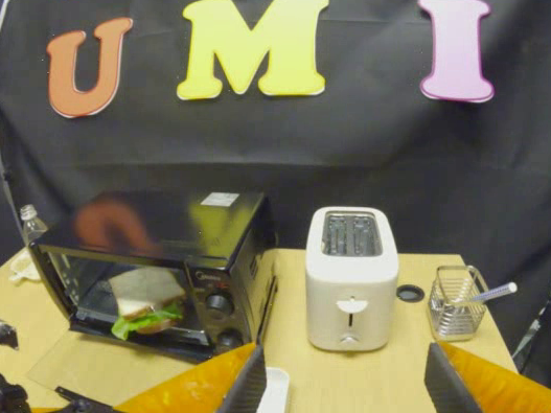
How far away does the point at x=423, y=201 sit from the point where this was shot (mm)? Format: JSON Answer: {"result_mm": 719}
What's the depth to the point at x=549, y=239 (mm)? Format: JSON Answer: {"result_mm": 663}
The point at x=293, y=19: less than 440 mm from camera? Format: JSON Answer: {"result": false}
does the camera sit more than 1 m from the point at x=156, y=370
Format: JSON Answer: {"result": false}
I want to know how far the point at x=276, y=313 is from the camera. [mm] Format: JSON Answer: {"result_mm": 519}
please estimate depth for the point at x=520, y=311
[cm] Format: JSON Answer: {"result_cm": 76.1}
